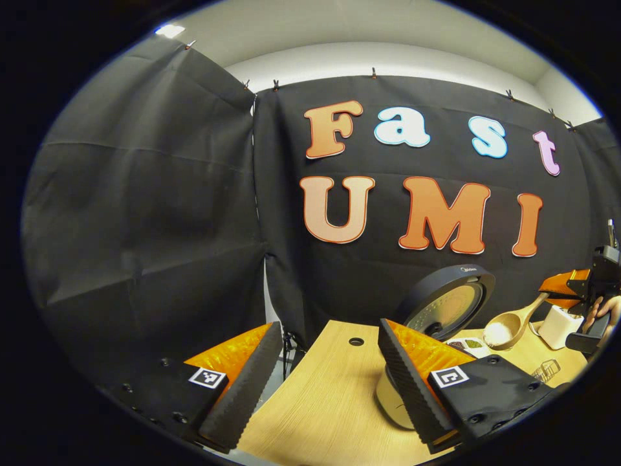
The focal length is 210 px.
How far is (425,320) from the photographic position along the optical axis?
32.4 cm

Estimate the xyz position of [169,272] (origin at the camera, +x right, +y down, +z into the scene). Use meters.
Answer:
(-0.434, 0.132, 0.516)

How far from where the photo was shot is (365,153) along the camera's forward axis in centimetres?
76.8

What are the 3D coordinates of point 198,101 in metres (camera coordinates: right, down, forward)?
(-0.464, -0.592, 0.570)

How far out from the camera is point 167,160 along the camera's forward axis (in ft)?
1.665

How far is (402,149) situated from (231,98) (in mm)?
854

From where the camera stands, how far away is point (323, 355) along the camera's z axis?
1.928 ft

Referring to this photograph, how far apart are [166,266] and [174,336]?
0.858 feet

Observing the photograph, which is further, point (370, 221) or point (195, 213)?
point (370, 221)

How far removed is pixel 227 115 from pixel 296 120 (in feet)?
1.113

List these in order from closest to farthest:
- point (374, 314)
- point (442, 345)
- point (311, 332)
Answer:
point (442, 345), point (374, 314), point (311, 332)

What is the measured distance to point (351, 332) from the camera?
748mm

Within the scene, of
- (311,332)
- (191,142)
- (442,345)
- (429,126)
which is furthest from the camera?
(311,332)

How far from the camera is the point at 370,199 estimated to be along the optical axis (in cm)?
77.8

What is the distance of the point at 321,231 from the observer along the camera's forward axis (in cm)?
89.4

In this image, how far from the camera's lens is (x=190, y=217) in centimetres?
61.5

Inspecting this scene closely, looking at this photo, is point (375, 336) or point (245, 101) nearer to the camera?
point (375, 336)

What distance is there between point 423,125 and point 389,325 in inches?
35.07

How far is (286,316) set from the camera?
3.504 ft

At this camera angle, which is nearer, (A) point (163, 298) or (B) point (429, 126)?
(A) point (163, 298)

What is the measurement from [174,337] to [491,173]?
53.08 inches

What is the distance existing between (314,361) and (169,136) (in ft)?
3.146

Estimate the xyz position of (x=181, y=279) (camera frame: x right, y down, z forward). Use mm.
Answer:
(-417, 166, 553)
